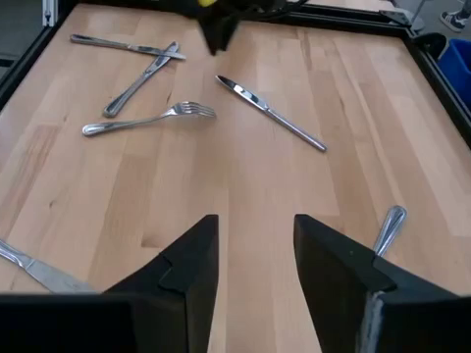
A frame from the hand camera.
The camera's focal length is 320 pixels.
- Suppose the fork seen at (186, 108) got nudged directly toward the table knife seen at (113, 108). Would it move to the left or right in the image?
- Left.
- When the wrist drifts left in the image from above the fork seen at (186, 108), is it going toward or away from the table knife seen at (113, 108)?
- Toward.
